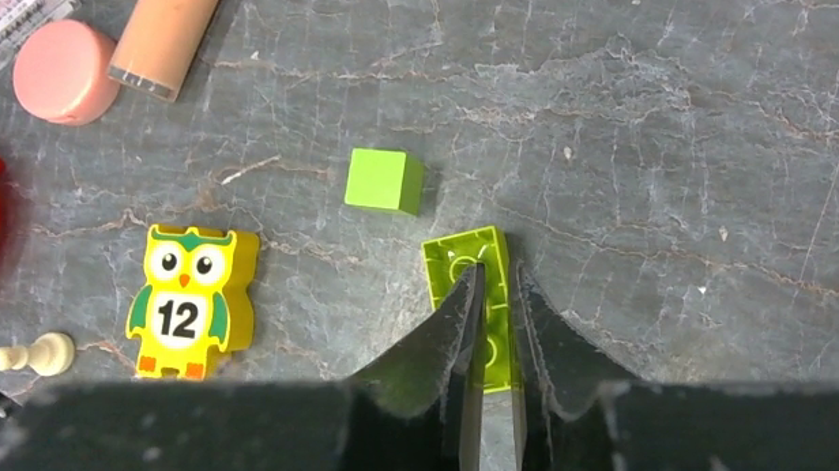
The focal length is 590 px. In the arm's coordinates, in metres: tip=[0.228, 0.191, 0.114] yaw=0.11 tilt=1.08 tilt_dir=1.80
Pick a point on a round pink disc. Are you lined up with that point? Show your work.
Round pink disc: at (66, 90)
Where the gripper would land, going straight down: (549, 294)
Offset right in the picture ≈ -0.246 m
Offset up in the picture ≈ 0.104 m
Picture right, in the arm's axes = (cos(yaw), sin(yaw)) = (cos(0.11), sin(0.11)) = (0.994, 0.110)
Picture up, in the arm's axes = (-sin(yaw), cos(yaw)) = (-0.110, 0.994)
Move = offset right · picture right + offset up · picture up = -0.246 · (0.994, 0.110) + 0.104 · (-0.110, 0.994) = (-0.256, 0.076) m
Target = tip + move = (0.228, 0.191) + (-0.256, 0.076) = (-0.028, 0.267) m
Distance to move = √((-0.256)² + 0.076²) = 0.267 m
Lined up (within 0.02 m)? 0.267 ≥ 0.02, so no
